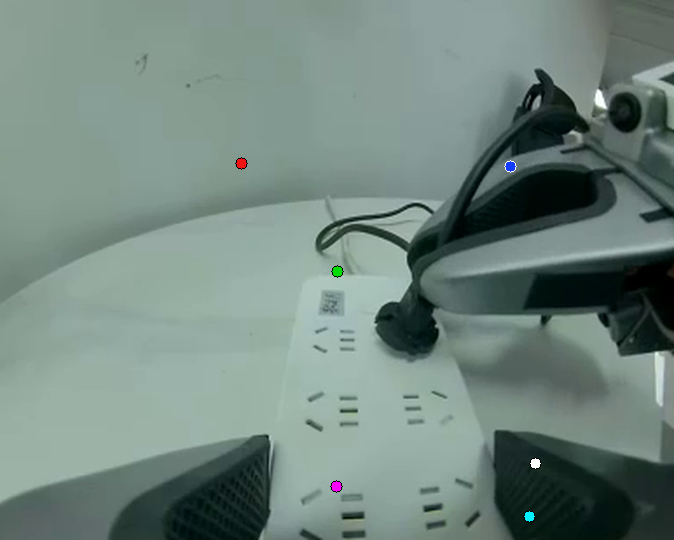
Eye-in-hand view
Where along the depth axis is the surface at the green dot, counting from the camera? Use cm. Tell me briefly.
25.7 cm from the camera.
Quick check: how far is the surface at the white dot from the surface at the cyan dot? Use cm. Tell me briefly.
Around 1.4 cm, point to point.
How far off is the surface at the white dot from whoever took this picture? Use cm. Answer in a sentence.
I'd say 3.7 cm.
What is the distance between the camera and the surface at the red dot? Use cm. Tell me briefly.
About 38.9 cm from the camera.
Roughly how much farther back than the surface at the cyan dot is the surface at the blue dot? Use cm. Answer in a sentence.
My estimate is 8.7 cm.
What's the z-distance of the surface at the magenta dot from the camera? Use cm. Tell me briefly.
Roughly 5.7 cm from the viewpoint.
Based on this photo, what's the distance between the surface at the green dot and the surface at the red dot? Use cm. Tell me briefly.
Roughly 25.3 cm in a straight line.
